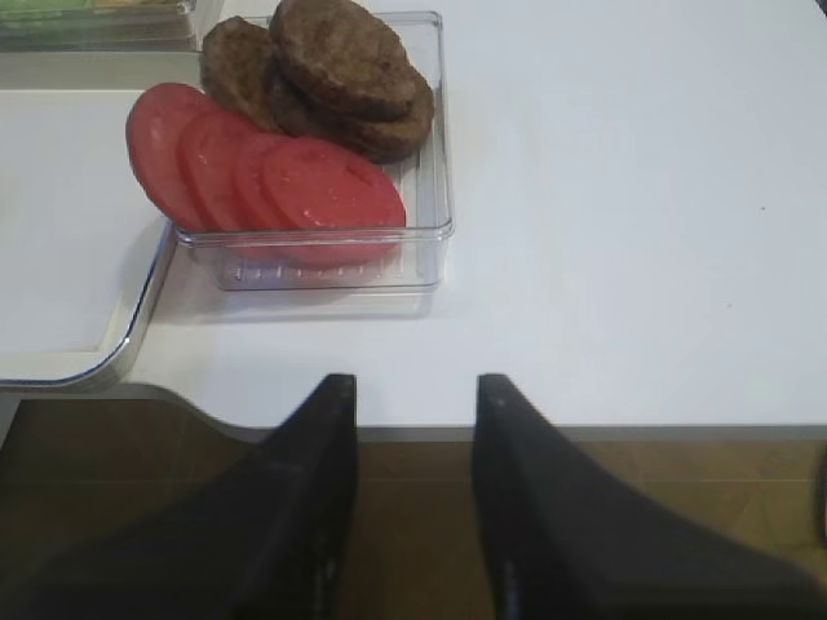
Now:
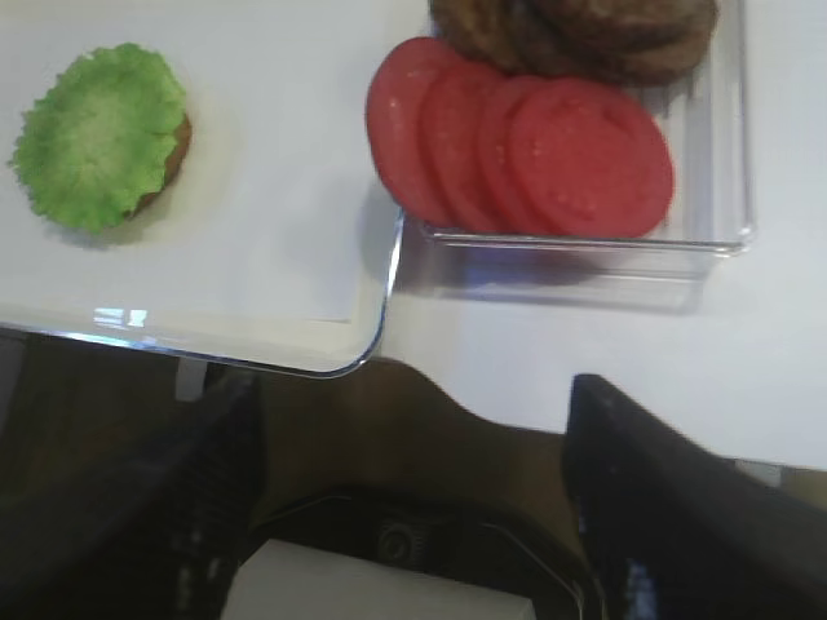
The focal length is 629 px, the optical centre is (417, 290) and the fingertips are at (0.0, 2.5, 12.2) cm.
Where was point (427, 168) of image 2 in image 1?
[184, 178]
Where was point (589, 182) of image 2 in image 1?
[334, 209]
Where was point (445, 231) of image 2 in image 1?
[198, 233]
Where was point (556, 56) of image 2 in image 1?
[307, 123]
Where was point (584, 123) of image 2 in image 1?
[331, 171]
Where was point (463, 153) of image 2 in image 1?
[220, 172]
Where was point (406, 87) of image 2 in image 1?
[168, 115]
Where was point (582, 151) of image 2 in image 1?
[328, 187]
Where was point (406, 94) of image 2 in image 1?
[168, 120]
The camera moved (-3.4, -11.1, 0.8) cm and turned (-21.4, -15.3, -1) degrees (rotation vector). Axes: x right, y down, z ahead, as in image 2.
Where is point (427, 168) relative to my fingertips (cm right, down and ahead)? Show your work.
Match in image 1: (184, 178)
Lens distortion: small
Without the rotation = (184, 178) rotated by (21.4, 15.3, 1) degrees = (348, -82)
Shift in y = -82 - 168 = -250 px
Pixels from centre = -82 - 290 = -372 px
Depth = (focal length × move down - pixels from centre × move ahead) / shift = (629 × (-11.1) - (-372) × 0.8) / (-250) = (-6981.9 - (-297.6)) / (-250) = -6684.3 / (-250) = 26.7 cm
Right of the camera = (x - centre x) × depth / focal length = (427 - 417) × 26.7 / 629 = 0.4 cm
Down from the camera = (y - centre y) × depth / focal length = (168 - 290) × 26.7 / 629 = -5.2 cm
From the fingertips = (right, down, depth) - fingertips = (0.4, -5.2, 26.7) - (0.0, 2.5, 12.2) = (0.4, -7.7, 14.5) cm
Between the fingers? no
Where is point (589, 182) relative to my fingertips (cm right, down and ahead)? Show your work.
Match in image 1: (334, 209)
Lens distortion: small
Without the rotation = (334, 209) rotated by (21.4, 15.3, 1) degrees = (509, -57)
Shift in y = -57 - 182 = -239 px
Pixels from centre = -57 - 290 = -347 px
Depth = (focal length × move down - pixels from centre × move ahead) / shift = (629 × (-11.1) - (-347) × 0.8) / (-239) = (-6981.9 - (-277.6)) / (-239) = -6704.3 / (-239) = 28.1 cm
Right of the camera = (x - centre x) × depth / focal length = (589 - 417) × 28.1 / 629 = 7.7 cm
Down from the camera = (y - centre y) × depth / focal length = (182 - 290) × 28.1 / 629 = -4.8 cm
From the fingertips = (right, down, depth) - fingertips = (7.7, -4.8, 28.1) - (0.0, 2.5, 12.2) = (7.7, -7.3, 15.9) cm
Between the fingers? no
